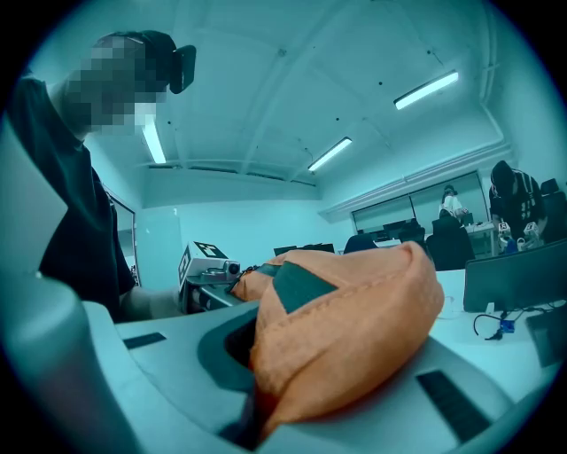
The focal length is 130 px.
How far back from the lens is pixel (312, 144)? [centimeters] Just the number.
288.0

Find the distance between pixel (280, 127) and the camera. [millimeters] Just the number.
2234

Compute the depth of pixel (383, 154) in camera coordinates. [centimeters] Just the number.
262.1

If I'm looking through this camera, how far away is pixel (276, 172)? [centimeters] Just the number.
381.3

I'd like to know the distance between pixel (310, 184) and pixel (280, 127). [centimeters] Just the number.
246.2

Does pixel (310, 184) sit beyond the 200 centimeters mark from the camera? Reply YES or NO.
YES

